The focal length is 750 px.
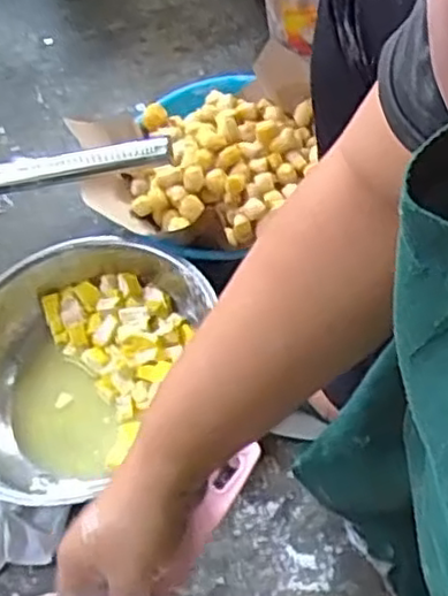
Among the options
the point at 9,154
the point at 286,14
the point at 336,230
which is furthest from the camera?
the point at 9,154

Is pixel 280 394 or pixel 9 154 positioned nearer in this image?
pixel 280 394

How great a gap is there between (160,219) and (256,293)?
454 millimetres

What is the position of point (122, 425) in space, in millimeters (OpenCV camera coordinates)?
(-93, 117, 732)

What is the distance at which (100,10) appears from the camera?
1087mm

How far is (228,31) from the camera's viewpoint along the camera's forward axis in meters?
1.024

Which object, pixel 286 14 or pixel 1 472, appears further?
pixel 286 14

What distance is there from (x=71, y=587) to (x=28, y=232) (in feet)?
1.682

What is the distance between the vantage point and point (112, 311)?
0.772m

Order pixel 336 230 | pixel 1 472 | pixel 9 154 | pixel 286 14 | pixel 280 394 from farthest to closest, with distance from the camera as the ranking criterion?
pixel 9 154, pixel 286 14, pixel 1 472, pixel 280 394, pixel 336 230

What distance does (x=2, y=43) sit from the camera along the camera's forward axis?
3.561 feet

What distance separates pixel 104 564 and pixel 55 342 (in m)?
0.379

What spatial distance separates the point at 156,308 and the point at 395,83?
488 mm

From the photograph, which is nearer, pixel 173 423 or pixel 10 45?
pixel 173 423

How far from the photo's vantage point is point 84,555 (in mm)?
457

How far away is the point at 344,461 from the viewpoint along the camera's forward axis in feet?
1.866

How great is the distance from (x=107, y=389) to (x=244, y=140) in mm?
311

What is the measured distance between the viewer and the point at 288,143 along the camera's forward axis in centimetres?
84.5

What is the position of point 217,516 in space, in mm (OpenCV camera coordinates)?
(-3, 141, 506)

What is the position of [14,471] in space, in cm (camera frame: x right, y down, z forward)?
(-18.5, 15.2, 71.0)

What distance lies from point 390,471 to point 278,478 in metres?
0.160

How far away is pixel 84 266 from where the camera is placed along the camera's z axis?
2.570 ft

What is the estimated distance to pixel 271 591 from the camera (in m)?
0.643
